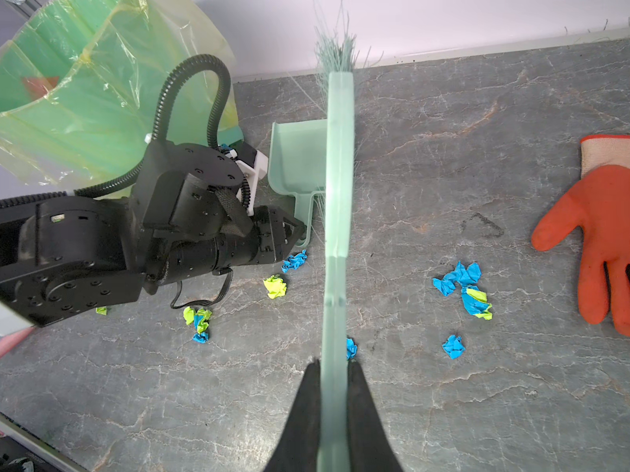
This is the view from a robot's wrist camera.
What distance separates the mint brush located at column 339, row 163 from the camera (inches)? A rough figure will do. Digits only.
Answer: 4
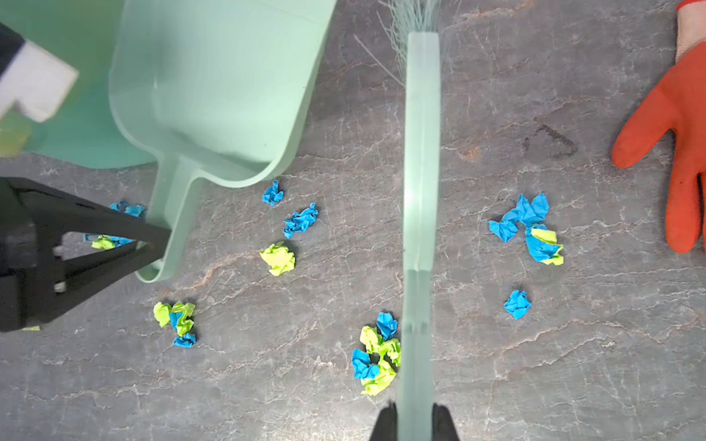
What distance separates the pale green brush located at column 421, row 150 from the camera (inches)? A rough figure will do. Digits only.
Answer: 4
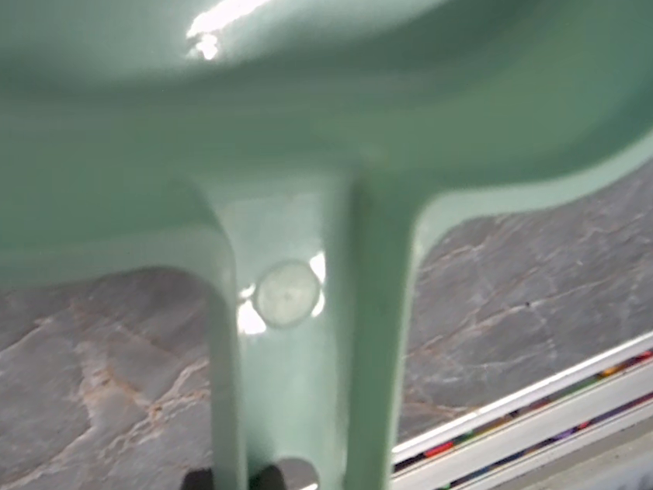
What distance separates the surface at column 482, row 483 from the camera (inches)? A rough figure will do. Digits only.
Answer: 9
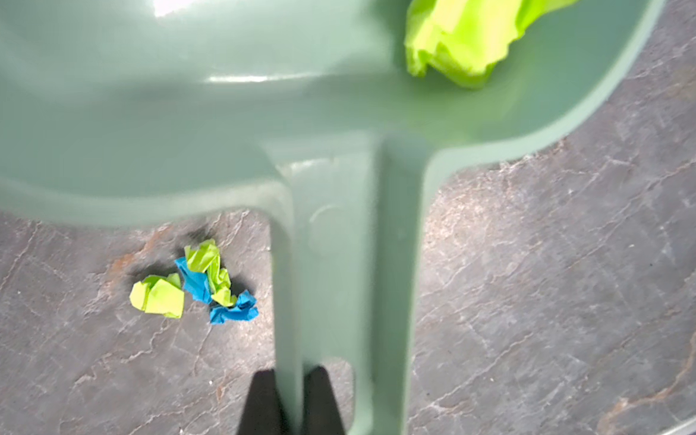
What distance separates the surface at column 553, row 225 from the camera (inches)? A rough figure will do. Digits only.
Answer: 10
